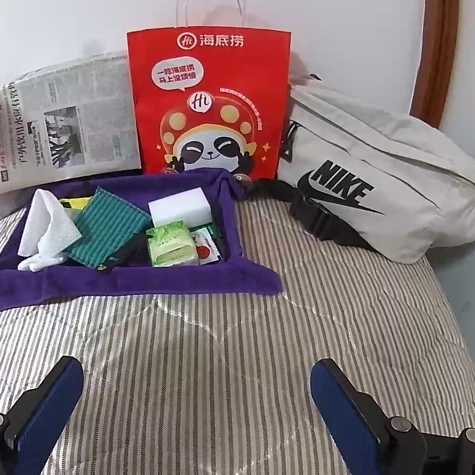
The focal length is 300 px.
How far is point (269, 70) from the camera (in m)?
0.34
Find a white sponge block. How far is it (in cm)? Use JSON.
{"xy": [190, 205], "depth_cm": 39.6}
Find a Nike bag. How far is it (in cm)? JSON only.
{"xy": [396, 181], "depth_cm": 31.5}
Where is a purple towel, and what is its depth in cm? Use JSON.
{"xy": [7, 288], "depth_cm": 33.6}
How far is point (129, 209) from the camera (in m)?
0.41
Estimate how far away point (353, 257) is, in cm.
38.6
